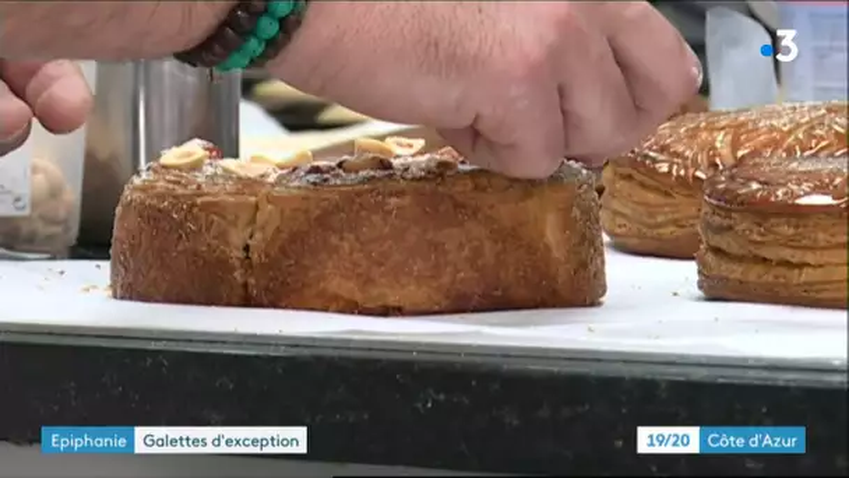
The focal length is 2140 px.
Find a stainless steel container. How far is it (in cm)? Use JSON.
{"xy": [148, 127], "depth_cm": 87.9}
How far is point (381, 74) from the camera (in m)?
0.566
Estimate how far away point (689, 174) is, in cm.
70.3
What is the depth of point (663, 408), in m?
0.517
